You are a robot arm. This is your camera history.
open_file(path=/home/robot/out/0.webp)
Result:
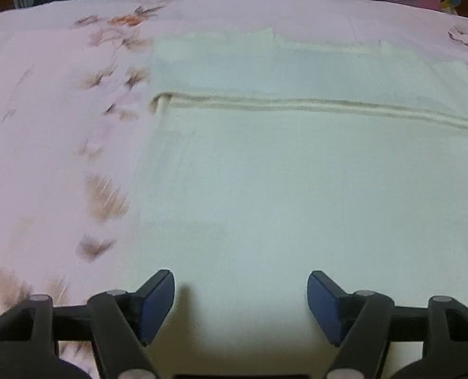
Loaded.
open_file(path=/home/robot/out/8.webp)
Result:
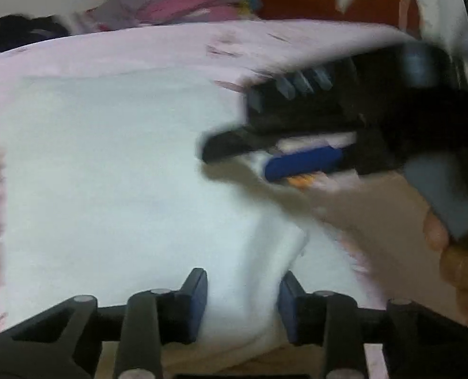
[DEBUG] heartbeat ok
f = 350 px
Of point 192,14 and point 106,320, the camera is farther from point 192,14.
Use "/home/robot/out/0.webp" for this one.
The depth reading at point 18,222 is 204 mm.
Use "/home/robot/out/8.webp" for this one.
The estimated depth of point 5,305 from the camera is 153 mm.
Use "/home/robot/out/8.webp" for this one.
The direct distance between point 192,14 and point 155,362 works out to 1370 mm.
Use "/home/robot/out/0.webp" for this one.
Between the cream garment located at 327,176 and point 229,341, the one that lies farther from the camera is the cream garment located at 327,176.
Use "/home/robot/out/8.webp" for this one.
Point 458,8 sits 814 mm from the camera.
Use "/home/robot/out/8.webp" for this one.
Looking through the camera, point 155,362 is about 67 mm away.
